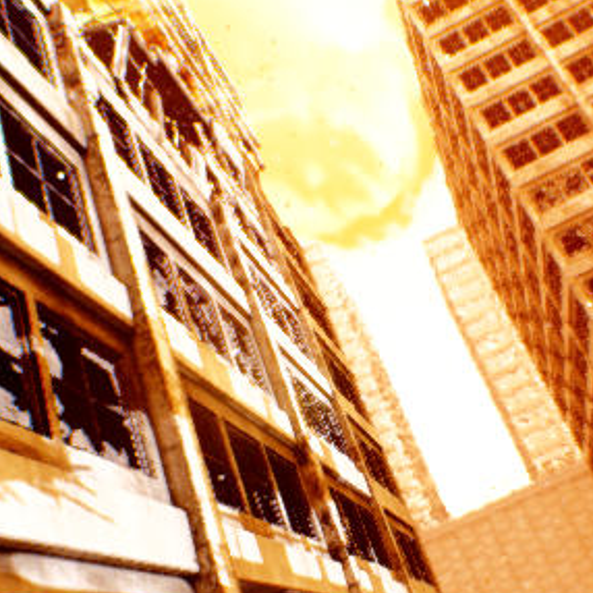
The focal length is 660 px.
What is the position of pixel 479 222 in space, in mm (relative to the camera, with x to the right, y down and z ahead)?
(14247, -5299, 51429)

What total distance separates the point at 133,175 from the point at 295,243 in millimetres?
16152

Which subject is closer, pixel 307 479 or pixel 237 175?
pixel 307 479

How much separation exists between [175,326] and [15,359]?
3.47m

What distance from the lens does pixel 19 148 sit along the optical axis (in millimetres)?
9883

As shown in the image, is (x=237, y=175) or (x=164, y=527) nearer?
(x=164, y=527)

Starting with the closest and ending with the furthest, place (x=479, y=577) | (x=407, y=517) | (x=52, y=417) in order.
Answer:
(x=52, y=417), (x=407, y=517), (x=479, y=577)

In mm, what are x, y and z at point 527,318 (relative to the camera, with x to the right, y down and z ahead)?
(16740, 1715, 46660)

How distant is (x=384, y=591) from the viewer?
1256 cm

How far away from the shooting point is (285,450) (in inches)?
458

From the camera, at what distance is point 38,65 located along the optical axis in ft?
36.7

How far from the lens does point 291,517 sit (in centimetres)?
1152

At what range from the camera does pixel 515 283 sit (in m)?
47.4

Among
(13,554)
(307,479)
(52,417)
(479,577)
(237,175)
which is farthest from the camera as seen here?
(479,577)

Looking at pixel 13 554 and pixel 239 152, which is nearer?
pixel 13 554

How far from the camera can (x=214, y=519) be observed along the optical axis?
6879 mm

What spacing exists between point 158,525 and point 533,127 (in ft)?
114

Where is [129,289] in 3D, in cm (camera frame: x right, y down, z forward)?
(-196, 0, 849)

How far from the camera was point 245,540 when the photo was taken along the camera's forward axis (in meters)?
7.75

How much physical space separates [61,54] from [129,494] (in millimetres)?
7526

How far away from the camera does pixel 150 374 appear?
7.78 meters

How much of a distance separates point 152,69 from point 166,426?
13.6 meters

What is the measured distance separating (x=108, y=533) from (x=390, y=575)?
35.1 feet
